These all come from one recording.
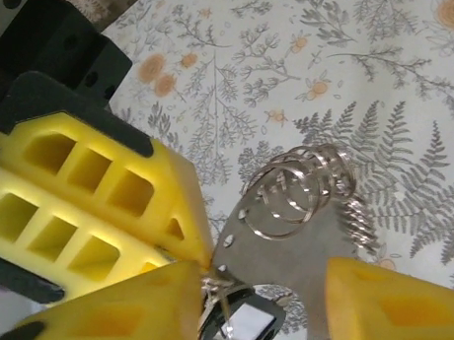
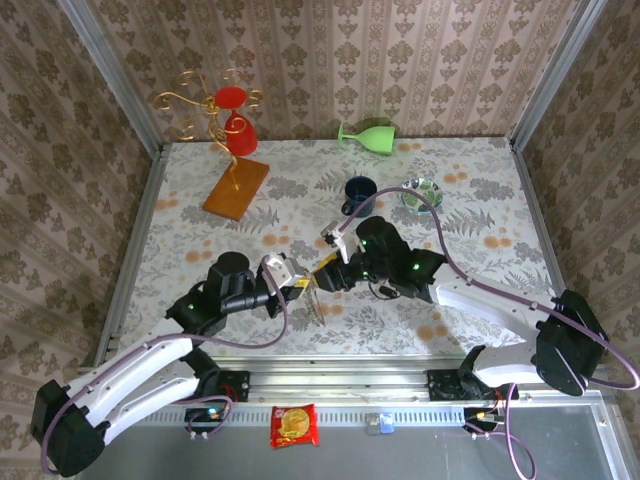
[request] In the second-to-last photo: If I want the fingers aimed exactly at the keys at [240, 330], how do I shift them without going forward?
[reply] That's 0.7 cm to the left and 3.4 cm down.
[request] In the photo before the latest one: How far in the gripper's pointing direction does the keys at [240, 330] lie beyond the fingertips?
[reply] Close to 1.1 cm.
